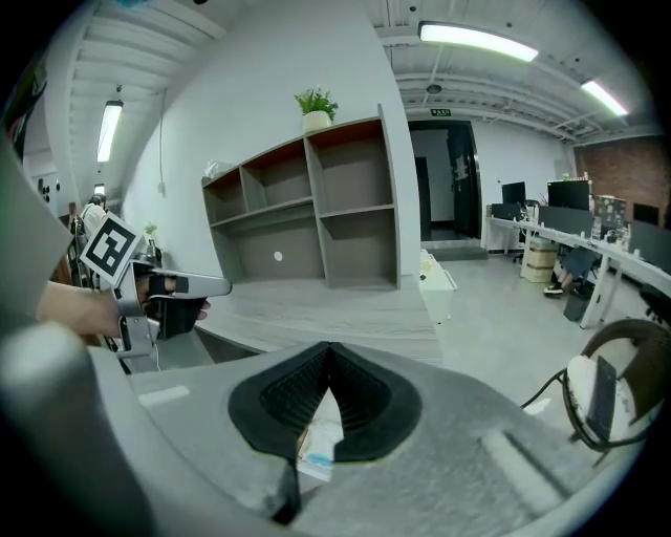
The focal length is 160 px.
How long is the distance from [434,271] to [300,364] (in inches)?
47.55

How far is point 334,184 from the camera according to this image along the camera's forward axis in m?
0.573

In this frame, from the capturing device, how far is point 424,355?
0.255 meters

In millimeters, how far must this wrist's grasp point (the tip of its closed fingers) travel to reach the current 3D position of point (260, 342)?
332

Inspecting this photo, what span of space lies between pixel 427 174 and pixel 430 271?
359.2 cm

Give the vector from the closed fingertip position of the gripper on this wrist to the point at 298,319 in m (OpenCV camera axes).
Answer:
(-0.091, 0.097, 0.330)

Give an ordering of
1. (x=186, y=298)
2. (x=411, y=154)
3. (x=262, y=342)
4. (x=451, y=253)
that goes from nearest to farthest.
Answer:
(x=186, y=298) → (x=262, y=342) → (x=411, y=154) → (x=451, y=253)

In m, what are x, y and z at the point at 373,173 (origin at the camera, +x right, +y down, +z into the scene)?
(0.151, -0.341, 0.520)

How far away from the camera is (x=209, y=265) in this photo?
103.2cm

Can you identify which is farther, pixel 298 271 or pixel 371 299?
pixel 298 271

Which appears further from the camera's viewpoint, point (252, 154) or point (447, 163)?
point (447, 163)

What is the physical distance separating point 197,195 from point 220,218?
1.257 ft

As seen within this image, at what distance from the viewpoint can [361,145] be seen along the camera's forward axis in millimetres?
495

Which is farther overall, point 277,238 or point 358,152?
point 277,238

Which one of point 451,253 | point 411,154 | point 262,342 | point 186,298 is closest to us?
point 186,298

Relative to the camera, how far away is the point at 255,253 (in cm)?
80.6

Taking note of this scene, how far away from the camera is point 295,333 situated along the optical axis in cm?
38.0

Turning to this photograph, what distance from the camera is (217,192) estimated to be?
71.1 centimetres

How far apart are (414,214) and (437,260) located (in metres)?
2.524

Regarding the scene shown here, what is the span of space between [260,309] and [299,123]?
0.754m

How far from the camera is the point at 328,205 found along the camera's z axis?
0.599 meters

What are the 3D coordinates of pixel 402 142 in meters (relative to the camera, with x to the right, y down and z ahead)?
(0.247, -0.443, 0.450)

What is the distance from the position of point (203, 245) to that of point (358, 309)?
1.185m

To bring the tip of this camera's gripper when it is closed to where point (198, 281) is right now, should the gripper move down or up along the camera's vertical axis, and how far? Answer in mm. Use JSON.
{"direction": "up", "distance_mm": 35}

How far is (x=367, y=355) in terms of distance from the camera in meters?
0.089

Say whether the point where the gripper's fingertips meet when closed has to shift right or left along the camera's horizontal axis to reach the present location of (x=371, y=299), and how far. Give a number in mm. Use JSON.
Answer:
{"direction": "right", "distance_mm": 130}

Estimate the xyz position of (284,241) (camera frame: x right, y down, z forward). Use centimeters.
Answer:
(-22.6, -12.0, 72.7)
